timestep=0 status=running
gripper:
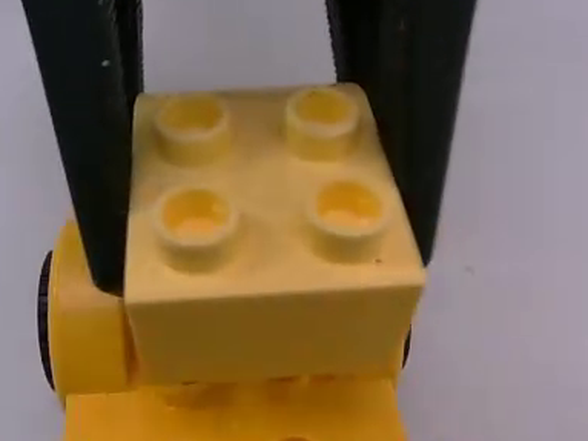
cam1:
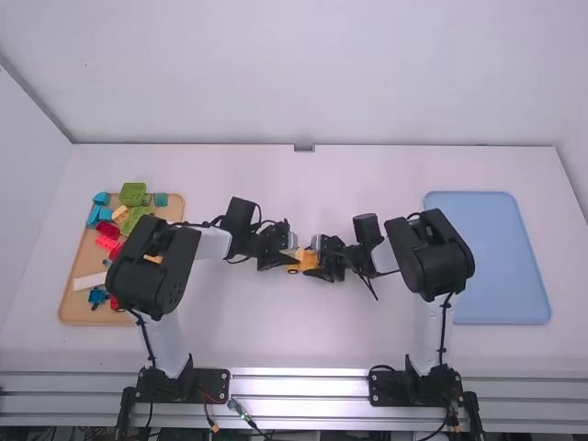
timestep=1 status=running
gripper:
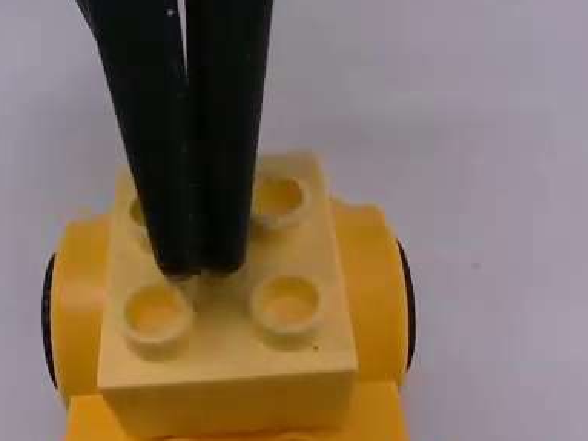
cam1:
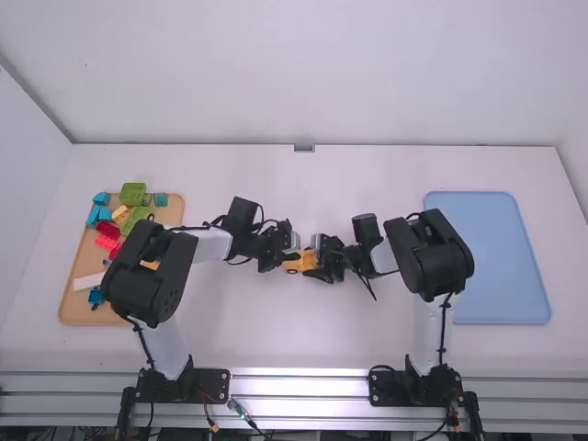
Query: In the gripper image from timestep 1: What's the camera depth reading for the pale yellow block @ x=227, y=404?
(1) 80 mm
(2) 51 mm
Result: 1
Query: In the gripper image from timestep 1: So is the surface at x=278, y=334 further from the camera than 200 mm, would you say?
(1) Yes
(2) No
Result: 2
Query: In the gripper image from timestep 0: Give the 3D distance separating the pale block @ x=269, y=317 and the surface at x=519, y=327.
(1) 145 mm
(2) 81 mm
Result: 2
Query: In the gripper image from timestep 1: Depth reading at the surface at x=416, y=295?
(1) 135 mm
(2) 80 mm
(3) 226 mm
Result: 1
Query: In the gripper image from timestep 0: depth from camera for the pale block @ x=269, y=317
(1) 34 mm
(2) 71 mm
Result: 2
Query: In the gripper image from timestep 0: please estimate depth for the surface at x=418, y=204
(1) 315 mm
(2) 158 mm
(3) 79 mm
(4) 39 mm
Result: 3
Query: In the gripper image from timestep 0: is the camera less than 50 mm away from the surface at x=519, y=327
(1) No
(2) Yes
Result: 1
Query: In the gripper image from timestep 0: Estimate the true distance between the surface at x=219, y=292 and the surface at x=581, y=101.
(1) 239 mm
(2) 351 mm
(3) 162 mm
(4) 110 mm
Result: 3
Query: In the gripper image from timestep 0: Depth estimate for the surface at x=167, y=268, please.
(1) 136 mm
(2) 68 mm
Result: 2
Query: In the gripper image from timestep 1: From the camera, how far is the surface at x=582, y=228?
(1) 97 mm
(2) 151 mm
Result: 2
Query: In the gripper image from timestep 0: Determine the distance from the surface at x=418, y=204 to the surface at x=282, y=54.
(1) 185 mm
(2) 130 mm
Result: 2
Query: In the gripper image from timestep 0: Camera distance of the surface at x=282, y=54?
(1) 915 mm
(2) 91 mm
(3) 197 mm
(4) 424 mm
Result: 3
